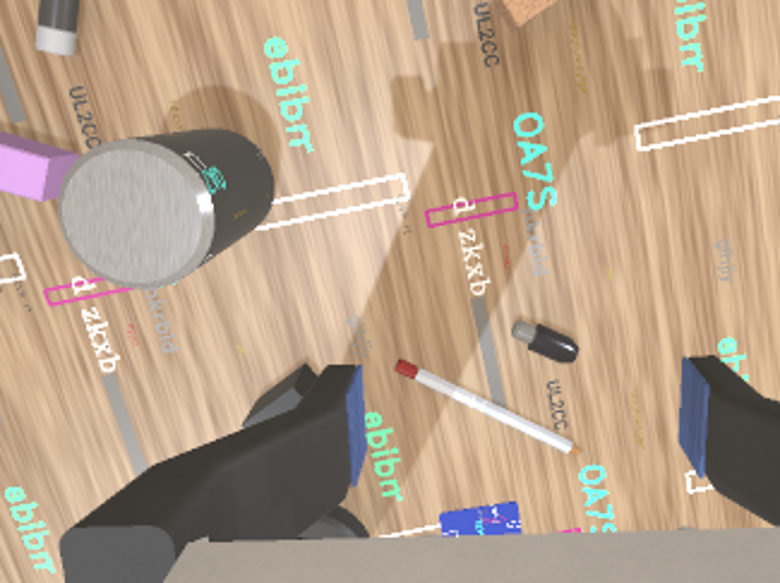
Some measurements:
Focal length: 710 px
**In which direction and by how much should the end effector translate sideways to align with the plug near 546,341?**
The lateral move that lines the hand up with the plug near 546,341 is 0.033 meters to the right.

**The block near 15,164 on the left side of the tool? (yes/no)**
yes

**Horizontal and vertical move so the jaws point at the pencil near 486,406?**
Along its own axes, the gripper should go toward the pencil near 486,406 by 0.004 meters to the left and 0.124 meters down.

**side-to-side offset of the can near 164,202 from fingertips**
I need to move sideways to line up with the can near 164,202, and the move is 0.144 meters to the left.

